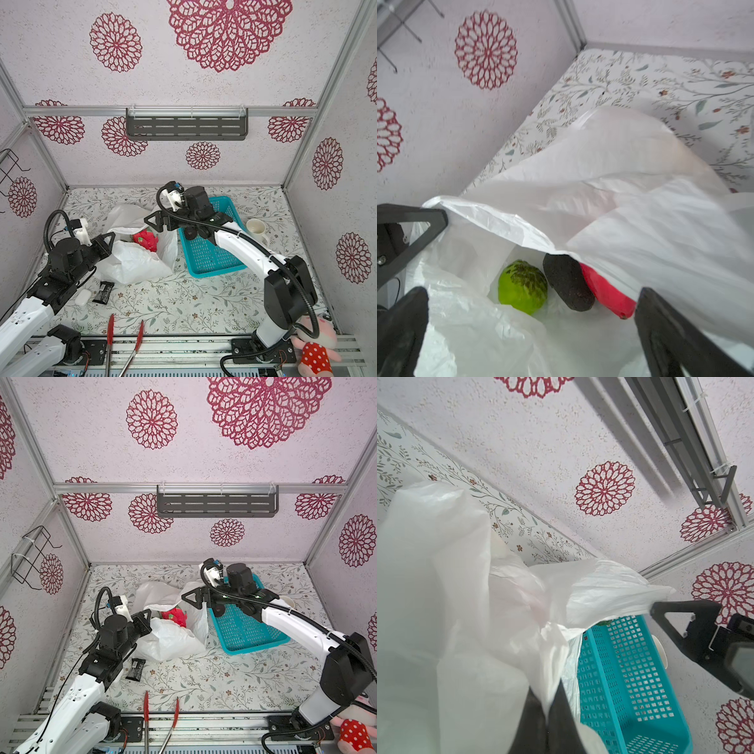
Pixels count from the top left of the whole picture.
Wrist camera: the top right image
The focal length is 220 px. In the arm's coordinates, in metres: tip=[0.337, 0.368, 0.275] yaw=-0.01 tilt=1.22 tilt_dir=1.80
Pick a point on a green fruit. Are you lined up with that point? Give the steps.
Green fruit: at (523, 287)
Spot straight below the gripper: (645, 341)
Offset right in the picture ≈ -0.138 m
Offset up in the picture ≈ 0.063 m
Picture right, in the arm's axes = (cos(yaw), sin(yaw)) = (cos(-0.01), sin(-0.01)) = (1.000, -0.010)
Picture up, in the arm's axes = (-sin(yaw), cos(yaw)) = (0.010, 1.000)
Move = offset right * picture right + offset up * picture up = -0.138 * (1.000, -0.010) + 0.063 * (0.010, 1.000) = (-0.137, 0.064) m
Target = tip + move = (0.337, 0.368) + (-0.137, 0.064) = (0.200, 0.432) m
Distance to move = sqrt((-0.137)^2 + 0.064^2) = 0.151 m
Lined up (within 0.02 m)? 0.151 >= 0.02, so no
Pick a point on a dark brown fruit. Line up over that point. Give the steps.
Dark brown fruit: at (569, 282)
Spot straight below the gripper: (645, 341)
Offset right in the picture ≈ -0.068 m
Offset up in the picture ≈ 0.060 m
Picture right, in the arm's axes = (cos(yaw), sin(yaw)) = (cos(-0.01), sin(-0.01)) = (1.000, -0.010)
Picture up, in the arm's axes = (-sin(yaw), cos(yaw)) = (0.010, 1.000)
Move = offset right * picture right + offset up * picture up = -0.068 * (1.000, -0.010) + 0.060 * (0.010, 1.000) = (-0.067, 0.061) m
Target = tip + move = (0.337, 0.368) + (-0.067, 0.061) = (0.270, 0.429) m
Distance to move = sqrt((-0.067)^2 + 0.061^2) = 0.091 m
Lined up to begin with (within 0.02 m)? 0.091 >= 0.02, so no
